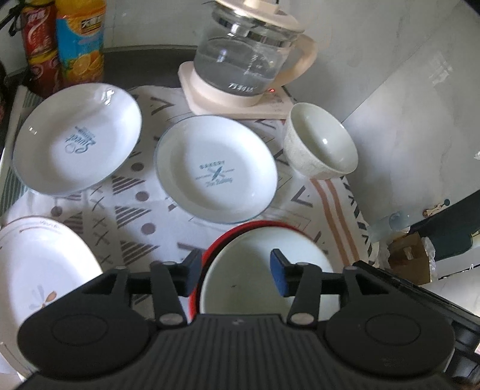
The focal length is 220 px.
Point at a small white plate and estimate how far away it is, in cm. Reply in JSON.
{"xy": [215, 167], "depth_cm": 33.1}
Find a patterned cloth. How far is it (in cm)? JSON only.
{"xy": [129, 222], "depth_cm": 25.5}
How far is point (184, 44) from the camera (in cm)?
38.0
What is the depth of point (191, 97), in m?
0.349
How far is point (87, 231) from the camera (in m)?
0.228
